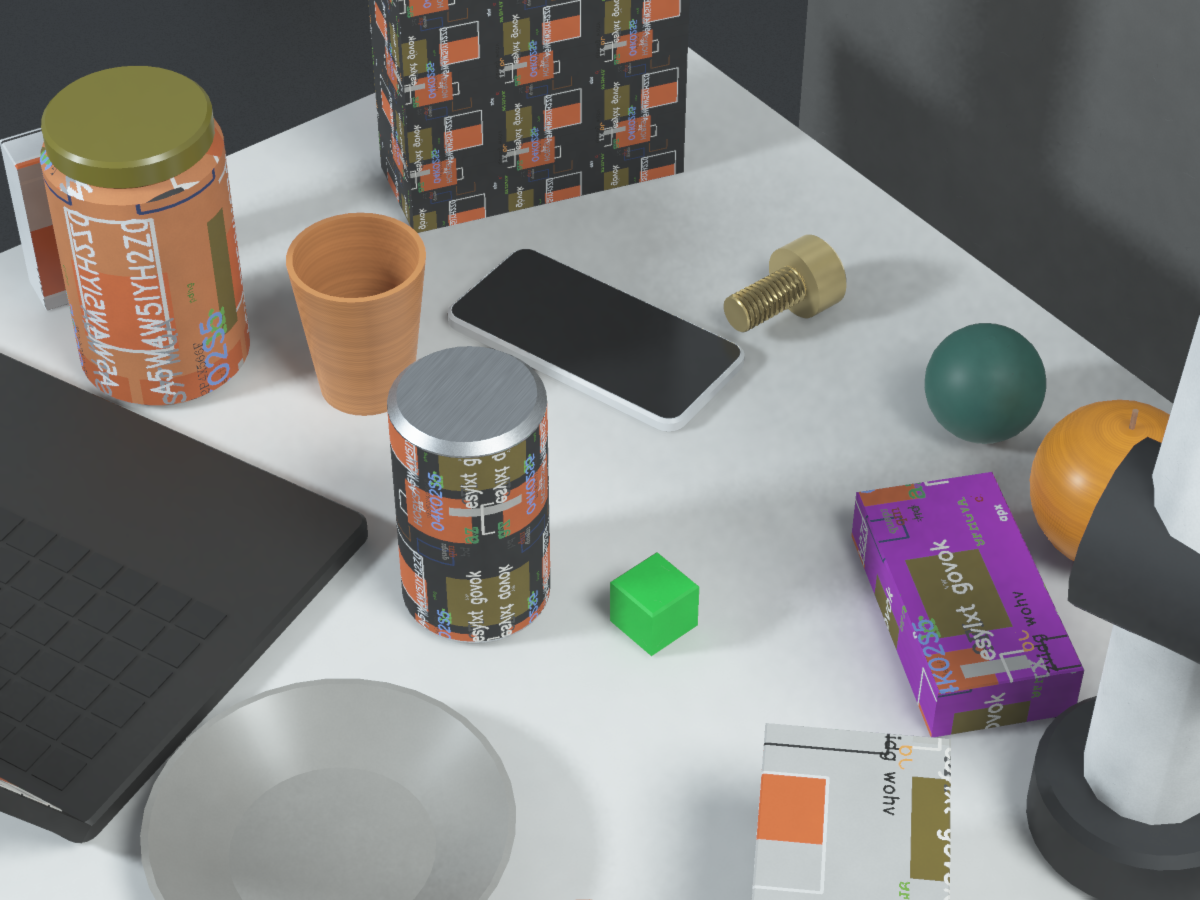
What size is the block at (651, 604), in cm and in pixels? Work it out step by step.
True size ≈ 3.9 cm
Opposite edges: (618, 627), (690, 579)
Size in the image = sqrt((690 - 618)^2 + (627 - 579)^2) = 87 px
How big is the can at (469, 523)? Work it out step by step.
True size ≈ 13.2 cm
Opposite edges: (466, 346), (471, 642)
Size in the image = sqrt((471 - 466)^2 + (642 - 346)^2) = 296 px
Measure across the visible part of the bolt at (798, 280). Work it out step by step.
True size ≈ 6.3 cm
Opposite edges: (727, 318), (839, 259)
Size in the image = sqrt((839 - 727)^2 + (318 - 259)^2) = 127 px
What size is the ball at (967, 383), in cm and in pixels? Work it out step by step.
True size ≈ 5.6 cm
Opposite edges: (924, 383), (1045, 383)
Size in the image = 1045 - 924 = 121 px
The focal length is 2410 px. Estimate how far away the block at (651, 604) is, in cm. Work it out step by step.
Depth = focal length * true size / size in the image = 2410 * 3.9 / 87 = 108.0 cm
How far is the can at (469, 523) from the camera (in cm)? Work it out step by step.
Depth = focal length * true size / size in the image = 2410 * 13.2 / 296 = 107.5 cm
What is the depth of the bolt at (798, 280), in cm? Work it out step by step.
Depth = focal length * true size / size in the image = 2410 * 6.3 / 127 = 119.6 cm
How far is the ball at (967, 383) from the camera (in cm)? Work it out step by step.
Depth = focal length * true size / size in the image = 2410 * 5.6 / 121 = 111.5 cm
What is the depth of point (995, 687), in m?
1.000
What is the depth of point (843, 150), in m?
1.594
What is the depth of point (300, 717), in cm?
100.3
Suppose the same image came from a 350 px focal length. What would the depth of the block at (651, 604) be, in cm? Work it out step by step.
Depth = focal length * true size / size in the image = 350 * 3.9 / 87 = 15.7 cm
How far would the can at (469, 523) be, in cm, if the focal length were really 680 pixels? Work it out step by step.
Depth = focal length * true size / size in the image = 680 * 13.2 / 296 = 30.3 cm
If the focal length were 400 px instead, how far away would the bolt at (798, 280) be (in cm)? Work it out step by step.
Depth = focal length * true size / size in the image = 400 * 6.3 / 127 = 19.8 cm
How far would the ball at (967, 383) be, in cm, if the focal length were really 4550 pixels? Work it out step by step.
Depth = focal length * true size / size in the image = 4550 * 5.6 / 121 = 210.6 cm
